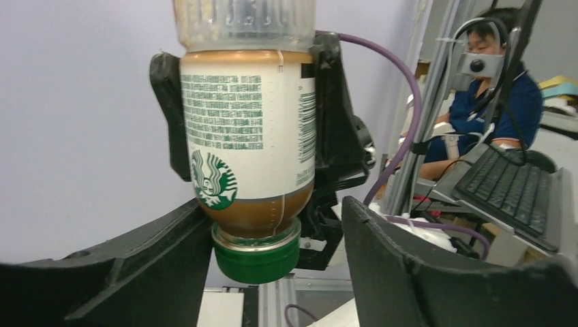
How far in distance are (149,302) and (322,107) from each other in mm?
97

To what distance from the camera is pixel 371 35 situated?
59.5cm

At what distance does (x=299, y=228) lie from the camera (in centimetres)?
13.4

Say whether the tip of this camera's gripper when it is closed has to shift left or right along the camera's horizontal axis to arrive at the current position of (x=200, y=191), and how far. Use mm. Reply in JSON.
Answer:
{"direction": "left", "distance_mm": 29}

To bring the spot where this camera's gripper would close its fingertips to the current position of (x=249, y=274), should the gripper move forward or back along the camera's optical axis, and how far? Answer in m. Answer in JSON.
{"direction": "back", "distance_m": 0.024}

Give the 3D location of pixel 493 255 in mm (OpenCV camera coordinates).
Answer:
(1438, 617, 2031)

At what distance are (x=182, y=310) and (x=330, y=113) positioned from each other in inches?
3.97

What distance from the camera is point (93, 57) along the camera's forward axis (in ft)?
1.753

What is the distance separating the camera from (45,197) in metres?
0.631

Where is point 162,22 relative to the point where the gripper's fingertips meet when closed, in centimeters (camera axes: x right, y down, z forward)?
(-21.9, -27.6, 37.6)

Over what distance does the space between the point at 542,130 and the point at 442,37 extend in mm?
2253

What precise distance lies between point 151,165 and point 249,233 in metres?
0.574

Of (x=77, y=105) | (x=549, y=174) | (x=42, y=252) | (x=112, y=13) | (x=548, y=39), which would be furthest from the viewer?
(x=548, y=39)

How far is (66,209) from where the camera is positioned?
0.646 m

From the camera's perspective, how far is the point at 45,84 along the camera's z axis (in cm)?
54.3

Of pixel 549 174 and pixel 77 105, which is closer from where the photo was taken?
pixel 77 105

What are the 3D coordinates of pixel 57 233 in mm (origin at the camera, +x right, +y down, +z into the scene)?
(-527, 151, 668)

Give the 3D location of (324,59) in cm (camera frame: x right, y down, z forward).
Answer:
(1.4, -4.0, 10.9)

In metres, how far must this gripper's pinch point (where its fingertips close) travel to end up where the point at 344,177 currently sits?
0.136

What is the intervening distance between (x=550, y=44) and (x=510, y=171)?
7.919 ft

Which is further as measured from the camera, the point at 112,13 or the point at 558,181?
the point at 558,181

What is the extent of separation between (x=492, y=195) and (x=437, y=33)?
0.324m

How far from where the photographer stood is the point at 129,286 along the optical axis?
2.71 inches

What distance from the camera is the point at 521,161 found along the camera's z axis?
0.619 m

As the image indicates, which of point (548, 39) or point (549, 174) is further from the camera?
point (548, 39)

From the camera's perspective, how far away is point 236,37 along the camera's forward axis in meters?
0.091

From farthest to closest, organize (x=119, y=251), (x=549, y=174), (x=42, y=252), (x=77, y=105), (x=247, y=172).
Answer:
1. (x=42, y=252)
2. (x=549, y=174)
3. (x=77, y=105)
4. (x=247, y=172)
5. (x=119, y=251)
